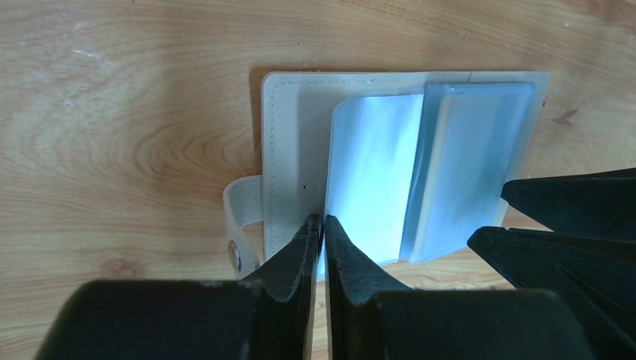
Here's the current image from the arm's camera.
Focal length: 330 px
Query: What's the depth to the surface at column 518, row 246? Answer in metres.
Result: 0.140
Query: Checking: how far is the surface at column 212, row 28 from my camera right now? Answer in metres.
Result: 0.108
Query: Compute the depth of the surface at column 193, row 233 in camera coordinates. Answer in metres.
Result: 0.133
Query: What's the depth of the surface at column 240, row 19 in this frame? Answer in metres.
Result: 0.111
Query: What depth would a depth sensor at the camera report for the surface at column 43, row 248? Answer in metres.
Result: 0.112
